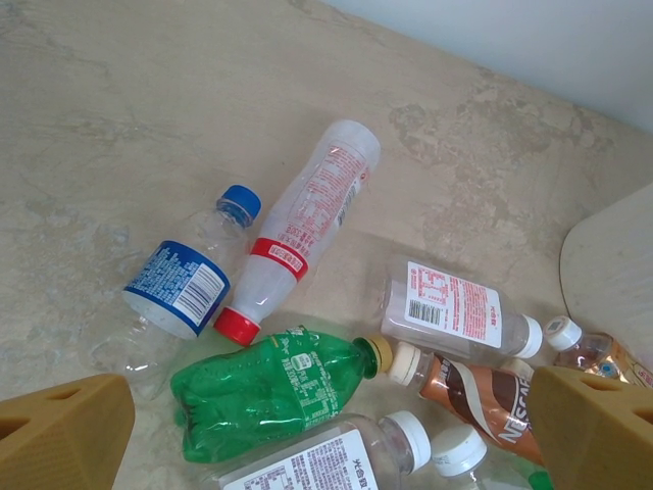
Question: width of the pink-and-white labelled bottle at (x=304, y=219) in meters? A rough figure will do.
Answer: 0.05

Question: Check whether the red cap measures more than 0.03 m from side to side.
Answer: No.

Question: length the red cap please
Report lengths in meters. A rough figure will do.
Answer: 0.03

